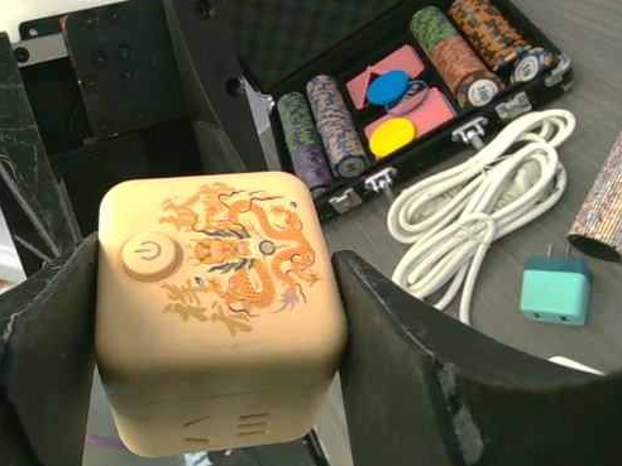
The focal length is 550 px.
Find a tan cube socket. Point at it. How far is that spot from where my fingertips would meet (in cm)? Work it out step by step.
Where the fingertips would meet: pixel (221, 255), depth ≈ 14.9 cm
Tan cube socket: pixel (220, 315), depth ≈ 11.9 cm
Forward = object depth − fingertip depth = 11.9 − 14.9 = -3.0 cm
Right of the fingertips ≈ 0.0 cm
Down from the fingertips ≈ 1.0 cm
Total distance = √(forward² + right² + down²) = √((-3.0)² + 0.0² + 1.0²) = 3.2 cm
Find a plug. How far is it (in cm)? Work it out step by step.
Location: (555, 286)
Edges: (551, 322), (560, 257)
Apparent size = √((560 − 551)² + (322 − 257)²) = 66 px
True size ≈ 4.9 cm
Depth = focal length × true size / apparent size = 550 × 4.9 / 66 = 40.8 cm
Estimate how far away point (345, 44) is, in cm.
68.8
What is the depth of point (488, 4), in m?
0.58
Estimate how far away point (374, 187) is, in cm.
54.8
